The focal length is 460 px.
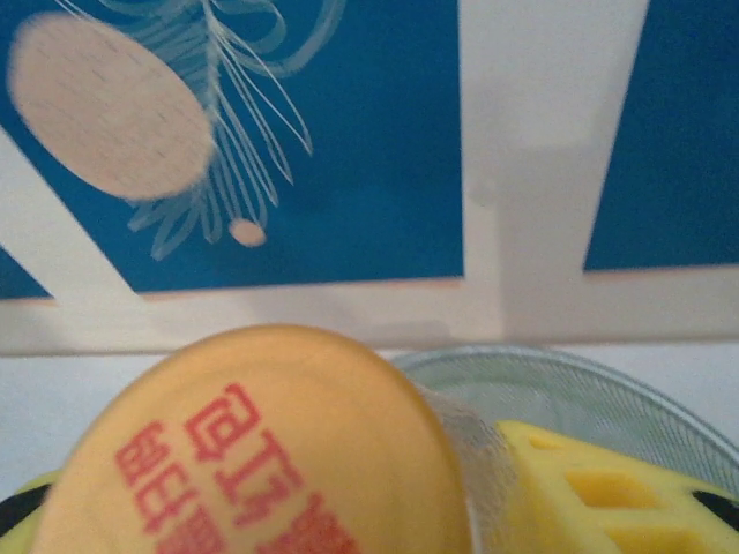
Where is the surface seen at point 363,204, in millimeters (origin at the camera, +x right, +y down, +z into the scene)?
(-4, -71, 444)

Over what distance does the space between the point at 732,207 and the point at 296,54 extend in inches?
15.92

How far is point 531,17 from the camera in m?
0.311

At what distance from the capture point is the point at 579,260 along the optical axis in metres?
0.472

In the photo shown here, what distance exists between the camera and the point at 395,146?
0.393 m

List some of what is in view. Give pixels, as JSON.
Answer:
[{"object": "bottle", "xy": [255, 451]}]

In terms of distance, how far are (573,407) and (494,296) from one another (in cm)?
26.2

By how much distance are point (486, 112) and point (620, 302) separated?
0.965 feet

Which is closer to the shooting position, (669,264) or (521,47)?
(521,47)

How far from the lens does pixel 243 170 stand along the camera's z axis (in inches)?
16.78

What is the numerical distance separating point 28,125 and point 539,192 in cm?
47.1

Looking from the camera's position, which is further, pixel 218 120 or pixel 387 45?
pixel 218 120

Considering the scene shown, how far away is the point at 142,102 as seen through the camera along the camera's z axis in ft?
1.256

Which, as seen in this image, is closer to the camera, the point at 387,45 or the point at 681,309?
the point at 387,45

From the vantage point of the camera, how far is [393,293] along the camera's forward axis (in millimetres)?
538

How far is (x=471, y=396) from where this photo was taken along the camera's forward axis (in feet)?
0.945

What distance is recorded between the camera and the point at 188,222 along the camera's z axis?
480 mm

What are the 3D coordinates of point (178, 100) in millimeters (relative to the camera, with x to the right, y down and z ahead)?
(-159, -148, 379)
